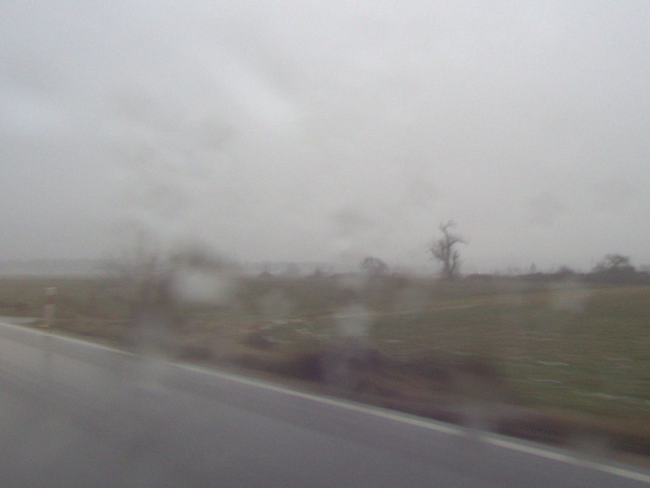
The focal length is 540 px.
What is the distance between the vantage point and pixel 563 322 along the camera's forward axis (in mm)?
25633

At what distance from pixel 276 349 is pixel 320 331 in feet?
16.9

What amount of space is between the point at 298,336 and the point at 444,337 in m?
5.67

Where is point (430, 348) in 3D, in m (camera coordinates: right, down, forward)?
(3.64, 3.47, 18.09)

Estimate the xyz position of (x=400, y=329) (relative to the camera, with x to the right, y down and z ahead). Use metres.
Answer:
(3.29, 3.59, 22.99)

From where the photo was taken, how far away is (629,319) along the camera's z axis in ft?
90.8

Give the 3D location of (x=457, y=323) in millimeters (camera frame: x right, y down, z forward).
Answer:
(6376, 3702, 25199)

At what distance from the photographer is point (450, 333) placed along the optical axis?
21870 mm

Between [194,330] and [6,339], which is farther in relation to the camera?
[194,330]

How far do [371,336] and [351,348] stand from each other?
3016 millimetres

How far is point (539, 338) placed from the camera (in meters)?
19.9

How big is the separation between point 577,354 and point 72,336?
14.5 meters

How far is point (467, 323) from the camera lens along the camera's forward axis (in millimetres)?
25067

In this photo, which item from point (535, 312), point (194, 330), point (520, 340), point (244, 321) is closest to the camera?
point (520, 340)

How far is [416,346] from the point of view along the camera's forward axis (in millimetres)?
18653

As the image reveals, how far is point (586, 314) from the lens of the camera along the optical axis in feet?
101

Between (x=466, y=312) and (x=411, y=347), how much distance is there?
51.3ft

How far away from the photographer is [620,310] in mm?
33027

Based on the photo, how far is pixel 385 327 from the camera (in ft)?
76.8

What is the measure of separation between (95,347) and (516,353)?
11749 millimetres

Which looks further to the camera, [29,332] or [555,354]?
[555,354]

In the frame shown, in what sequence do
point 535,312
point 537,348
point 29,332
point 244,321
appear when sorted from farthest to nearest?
point 535,312, point 244,321, point 537,348, point 29,332

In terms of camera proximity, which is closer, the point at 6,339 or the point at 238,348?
the point at 6,339
